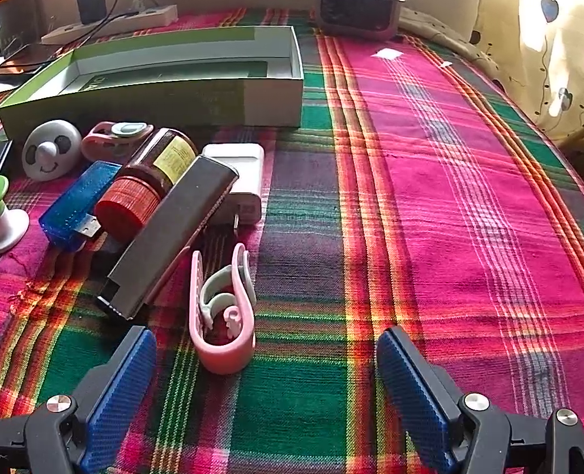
<question>Judging by depth only, is point (x=443, y=323) nearer to the viewer than the white panda toy near (x=51, y=150)?</question>
<answer>yes</answer>
<question>What's the range from the camera to the black bar near (x=175, y=229)?</question>
<answer>Along the camera's viewing axis, the black bar near (x=175, y=229) is 5.1 in out.</answer>
<question>Depth estimate for point (x=350, y=163), please.</question>
<answer>The camera sees point (x=350, y=163) at a depth of 8.0 in.</answer>
<question>Depth to the blue stick near (x=79, y=201), please.</question>
<answer>The distance between the camera and the blue stick near (x=79, y=201) comes out to 5.9 in.</answer>
<question>how far away is the open green box near (x=164, y=91) from the camera in this shot</question>
<answer>The depth of the open green box near (x=164, y=91) is 7.9 in.</answer>
<question>Guess how far point (x=336, y=35) is from the lens.</question>
<answer>Point (x=336, y=35) appears at a camera distance of 16.5 in.</answer>
<question>Distance of point (x=173, y=386) from camera < 10 in?</question>
<answer>yes</answer>
<question>What distance separates point (x=110, y=32) from the camera?</question>
<answer>The camera is separated from point (x=110, y=32) by 18.0 in.</answer>
